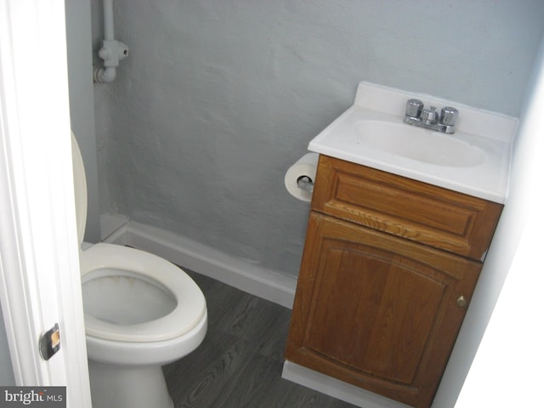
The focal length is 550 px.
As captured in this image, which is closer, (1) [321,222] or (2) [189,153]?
(1) [321,222]

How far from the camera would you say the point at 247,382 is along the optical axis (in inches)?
70.9

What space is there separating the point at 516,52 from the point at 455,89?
0.19 m

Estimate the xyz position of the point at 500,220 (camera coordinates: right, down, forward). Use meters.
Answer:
(0.54, 0.04, 1.31)

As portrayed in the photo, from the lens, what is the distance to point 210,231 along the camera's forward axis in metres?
2.21

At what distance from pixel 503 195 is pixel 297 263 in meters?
0.94

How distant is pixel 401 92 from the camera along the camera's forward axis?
1.71m

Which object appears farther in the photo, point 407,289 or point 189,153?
point 189,153

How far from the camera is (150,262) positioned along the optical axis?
5.27ft

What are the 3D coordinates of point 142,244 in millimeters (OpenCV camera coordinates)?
(-547, 170, 2340)

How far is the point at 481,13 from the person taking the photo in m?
1.54

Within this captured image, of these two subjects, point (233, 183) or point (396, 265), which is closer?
point (396, 265)

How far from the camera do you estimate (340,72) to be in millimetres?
1751

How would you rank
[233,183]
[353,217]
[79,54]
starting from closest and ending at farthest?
[353,217]
[79,54]
[233,183]

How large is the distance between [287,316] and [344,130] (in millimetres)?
848

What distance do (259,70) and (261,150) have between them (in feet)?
0.91

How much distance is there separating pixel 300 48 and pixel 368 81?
0.79ft

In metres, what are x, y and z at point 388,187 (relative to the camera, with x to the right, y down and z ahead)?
(0.30, -0.04, 1.41)

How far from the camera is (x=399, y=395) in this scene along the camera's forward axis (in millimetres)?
1653

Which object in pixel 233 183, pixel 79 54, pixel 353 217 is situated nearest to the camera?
pixel 353 217

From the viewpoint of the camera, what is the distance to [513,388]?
2.61 ft

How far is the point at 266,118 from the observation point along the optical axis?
1913 millimetres

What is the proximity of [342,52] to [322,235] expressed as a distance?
0.60 m
